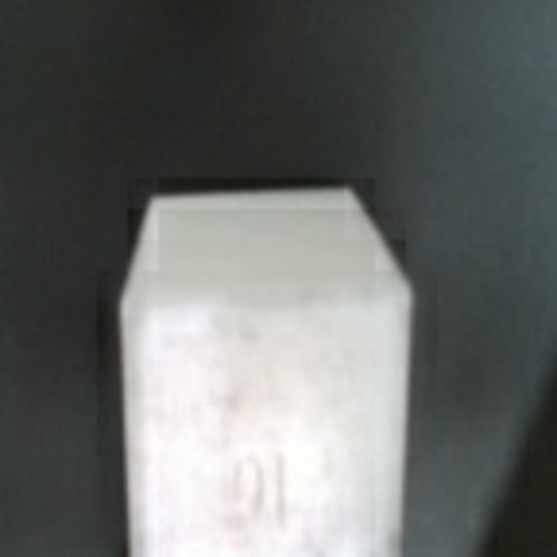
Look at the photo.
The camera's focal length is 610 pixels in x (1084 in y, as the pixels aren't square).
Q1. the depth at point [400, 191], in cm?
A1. about 9.7 cm

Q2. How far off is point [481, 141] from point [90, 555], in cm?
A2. about 7.4 cm

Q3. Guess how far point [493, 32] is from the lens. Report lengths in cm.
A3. about 9.5 cm

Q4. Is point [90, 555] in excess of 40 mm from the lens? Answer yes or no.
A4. yes

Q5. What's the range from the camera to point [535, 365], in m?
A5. about 0.103 m

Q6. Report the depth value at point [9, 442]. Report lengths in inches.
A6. about 3.8 in

